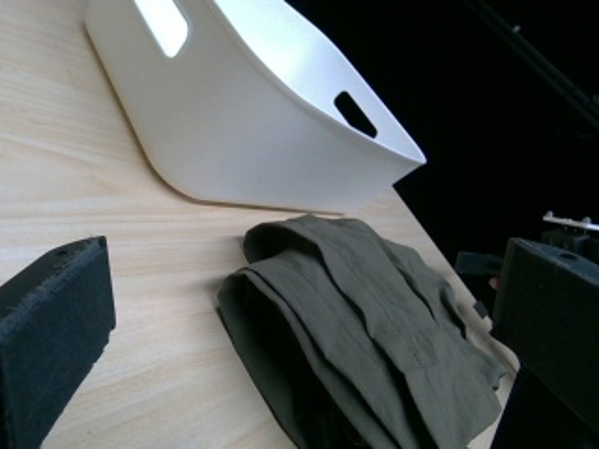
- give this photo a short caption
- folded dark cloth beside a white bin
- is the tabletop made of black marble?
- no, it's light wood grain
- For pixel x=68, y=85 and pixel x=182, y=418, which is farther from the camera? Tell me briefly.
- Pixel x=68, y=85 is deeper.
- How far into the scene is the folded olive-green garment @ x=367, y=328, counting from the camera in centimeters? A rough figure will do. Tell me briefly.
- Maybe 20 centimeters.
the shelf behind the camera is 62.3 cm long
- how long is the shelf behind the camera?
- 62.3 cm
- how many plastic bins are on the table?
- one
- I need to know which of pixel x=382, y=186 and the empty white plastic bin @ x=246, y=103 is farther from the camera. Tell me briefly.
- It's pixel x=382, y=186.
